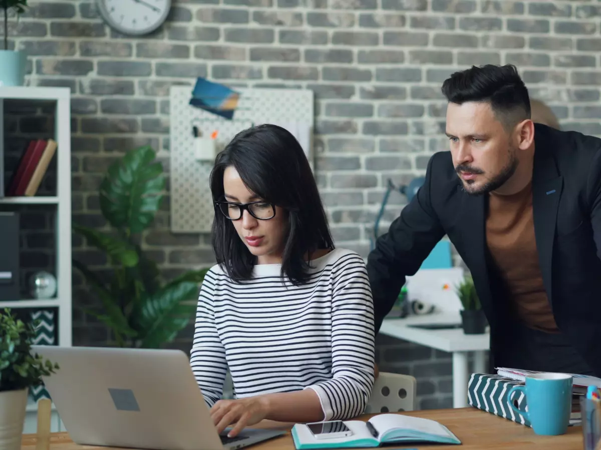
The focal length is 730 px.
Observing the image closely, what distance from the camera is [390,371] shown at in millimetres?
3488

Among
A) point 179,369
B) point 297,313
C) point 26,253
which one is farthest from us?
point 26,253

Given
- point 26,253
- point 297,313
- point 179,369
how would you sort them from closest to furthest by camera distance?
point 179,369, point 297,313, point 26,253

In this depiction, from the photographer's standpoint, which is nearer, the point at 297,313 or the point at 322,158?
the point at 297,313

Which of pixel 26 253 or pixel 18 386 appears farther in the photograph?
pixel 26 253

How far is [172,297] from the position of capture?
2959mm

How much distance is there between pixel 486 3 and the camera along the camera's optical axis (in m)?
3.57

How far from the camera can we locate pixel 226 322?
167 centimetres

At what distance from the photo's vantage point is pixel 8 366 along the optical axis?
104 cm

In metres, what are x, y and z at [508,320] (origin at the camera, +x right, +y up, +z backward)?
(0.59, -0.27, -2.07)

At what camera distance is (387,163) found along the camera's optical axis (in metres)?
3.49

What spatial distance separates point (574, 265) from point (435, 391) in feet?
5.99

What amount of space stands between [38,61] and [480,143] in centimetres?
211

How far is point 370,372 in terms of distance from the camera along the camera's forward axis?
1525 millimetres

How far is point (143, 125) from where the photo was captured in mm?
3240

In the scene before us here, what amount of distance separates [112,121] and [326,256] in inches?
72.8

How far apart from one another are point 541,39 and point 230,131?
1633mm

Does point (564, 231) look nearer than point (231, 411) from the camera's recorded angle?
No

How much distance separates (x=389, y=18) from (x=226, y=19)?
2.56 ft

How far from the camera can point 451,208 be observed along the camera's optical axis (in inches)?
79.6

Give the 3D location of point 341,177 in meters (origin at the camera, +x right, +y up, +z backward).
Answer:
(0.19, 0.22, -3.44)

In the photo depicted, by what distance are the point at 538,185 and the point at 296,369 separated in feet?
2.64

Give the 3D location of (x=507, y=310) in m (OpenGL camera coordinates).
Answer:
(0.58, -0.24, -2.06)
